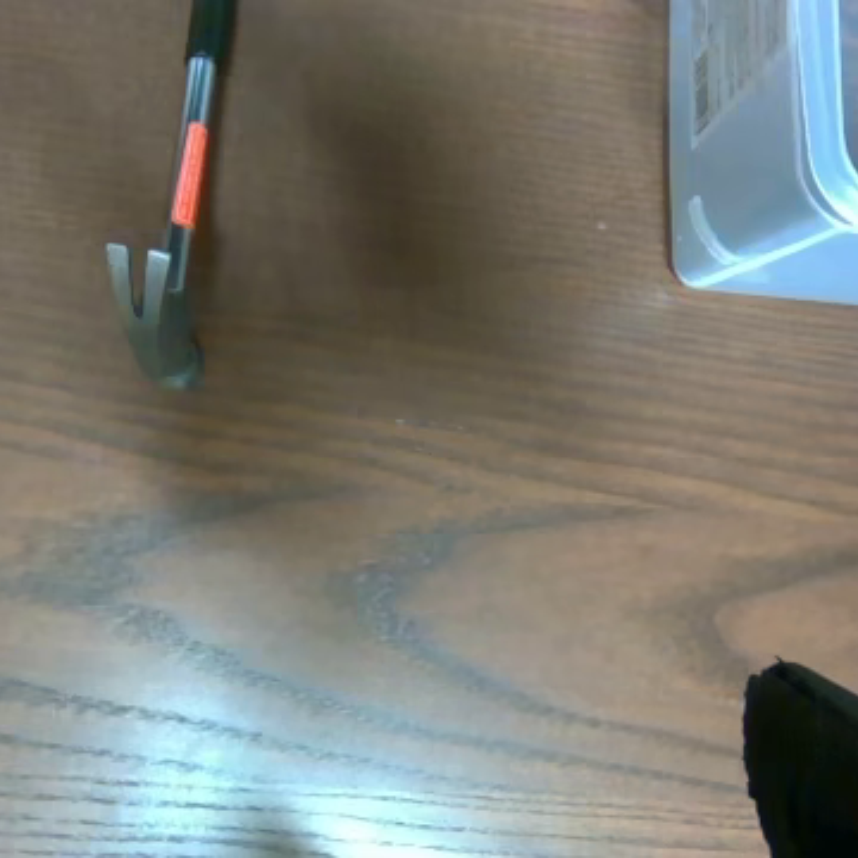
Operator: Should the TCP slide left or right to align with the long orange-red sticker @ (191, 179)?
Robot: left
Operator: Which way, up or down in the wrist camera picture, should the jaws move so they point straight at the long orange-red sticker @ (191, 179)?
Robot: up
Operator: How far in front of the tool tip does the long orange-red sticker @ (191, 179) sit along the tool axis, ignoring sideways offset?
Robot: 174 mm
